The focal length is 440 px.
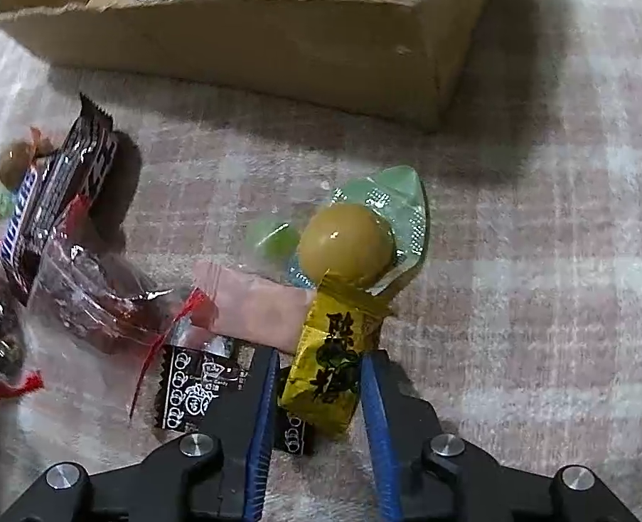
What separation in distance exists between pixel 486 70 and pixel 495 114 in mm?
20

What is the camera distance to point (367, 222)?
12.9cm

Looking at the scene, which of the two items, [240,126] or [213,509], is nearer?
[213,509]

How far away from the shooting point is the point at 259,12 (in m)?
0.101

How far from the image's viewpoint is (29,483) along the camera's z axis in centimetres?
15.7

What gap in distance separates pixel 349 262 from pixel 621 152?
0.102 m

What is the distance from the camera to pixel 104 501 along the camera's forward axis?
0.063 m

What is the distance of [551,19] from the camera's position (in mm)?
138

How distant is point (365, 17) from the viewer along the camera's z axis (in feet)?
0.302

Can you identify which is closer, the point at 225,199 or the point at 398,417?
the point at 398,417

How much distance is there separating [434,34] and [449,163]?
0.164 feet

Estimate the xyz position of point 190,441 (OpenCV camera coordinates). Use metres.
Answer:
(-0.025, 0.035, 0.078)

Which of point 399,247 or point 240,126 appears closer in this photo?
point 399,247

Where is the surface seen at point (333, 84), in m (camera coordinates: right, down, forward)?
(0.004, -0.057, 0.135)

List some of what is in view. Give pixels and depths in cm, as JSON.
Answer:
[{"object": "cardboard box", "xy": [312, 28], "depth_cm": 10.3}, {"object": "pink packet", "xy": [255, 306], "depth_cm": 13.8}, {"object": "yellow wrapped candy", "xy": [330, 370], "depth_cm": 11.4}, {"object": "black-and-white candy", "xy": [191, 387], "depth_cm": 13.2}, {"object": "yellow ball candy", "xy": [348, 245], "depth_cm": 12.7}]

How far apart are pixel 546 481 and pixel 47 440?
0.195 metres

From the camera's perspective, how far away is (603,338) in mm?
110

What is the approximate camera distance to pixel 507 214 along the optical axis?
12.9 cm
